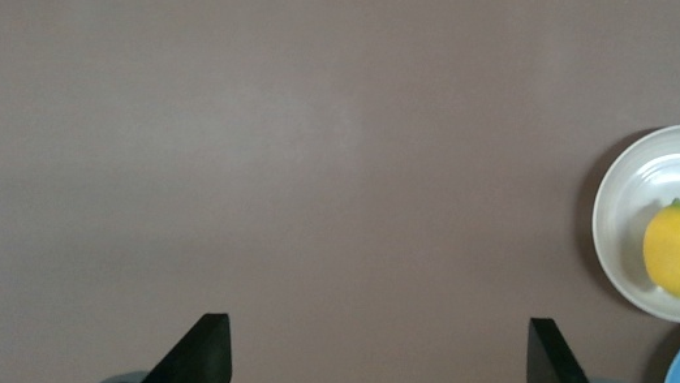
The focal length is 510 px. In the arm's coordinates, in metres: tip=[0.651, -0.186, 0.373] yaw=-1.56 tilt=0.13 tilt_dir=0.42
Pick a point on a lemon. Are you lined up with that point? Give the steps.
Lemon: pixel (679, 250)
Spot straight below the gripper: (421, 220)
Offset right in the image ≈ 0.241 m
Offset up in the image ≈ -0.027 m
Image right, in the arm's axes = (cos(yaw), sin(yaw)) = (cos(-1.56), sin(-1.56)) = (0.011, -1.000)
Image up, in the arm's axes = (-sin(yaw), cos(yaw)) = (1.000, 0.011)
Move = offset right × image right + offset up × image up = 0.241 × (0.011, -1.000) + (-0.027) × (1.000, 0.011) = (-0.024, -0.241) m
New position = tip + move = (0.651, -0.186) + (-0.024, -0.241) = (0.627, -0.427) m
Length of the move = √((-0.024)² + (-0.241)²) = 0.242 m
Lined up (within 0.02 m)? 0.242 ≥ 0.02, so no
